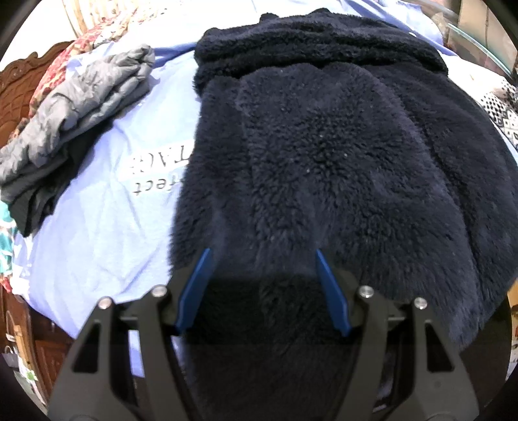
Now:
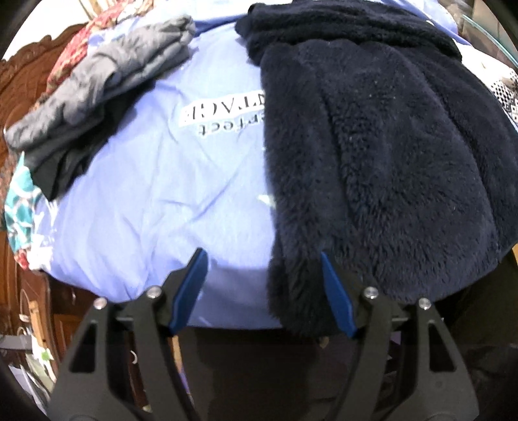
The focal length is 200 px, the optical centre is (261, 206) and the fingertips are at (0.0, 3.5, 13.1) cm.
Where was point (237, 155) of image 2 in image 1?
[163, 222]
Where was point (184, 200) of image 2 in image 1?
[114, 271]
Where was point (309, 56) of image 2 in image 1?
[247, 94]
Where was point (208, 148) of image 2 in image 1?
[139, 212]
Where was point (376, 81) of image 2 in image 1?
[327, 119]
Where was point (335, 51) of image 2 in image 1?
[284, 81]
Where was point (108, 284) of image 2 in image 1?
[70, 328]
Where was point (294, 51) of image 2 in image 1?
[235, 87]
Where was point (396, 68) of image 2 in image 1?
[362, 96]
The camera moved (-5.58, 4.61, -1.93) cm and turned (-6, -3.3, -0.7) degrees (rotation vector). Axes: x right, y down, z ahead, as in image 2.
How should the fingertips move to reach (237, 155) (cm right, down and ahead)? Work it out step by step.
Match in image 1: (163, 222)
Lens distortion: too large to triangulate
Depth ≈ 18.4 cm
Right of the camera = (x − centre x) × depth ÷ focal length = (237 − 261) × 18.4 ÷ 200 = -2.2 cm
Down from the camera = (y − centre y) × depth ÷ focal length = (155 − 206) × 18.4 ÷ 200 = -4.7 cm
Offset = (right, down, depth) − fingertips = (-2.2, -4.7, 18.4) − (0.0, 3.5, 13.1) = (-2.2, -8.2, 5.3) cm
Is that point where the fingertips would close? no
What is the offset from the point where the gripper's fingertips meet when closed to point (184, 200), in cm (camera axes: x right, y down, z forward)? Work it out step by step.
Match in image 1: (114, 271)
Lens distortion: too large to triangulate
Depth ≈ 17.2 cm
Right of the camera ≈ -7.0 cm
Down from the camera ≈ -0.5 cm
Offset = (right, down, depth) − fingertips = (-7.0, -0.5, 17.2) − (0.0, 3.5, 13.1) = (-7.0, -4.0, 4.1) cm
Is that point where the fingertips would close? no
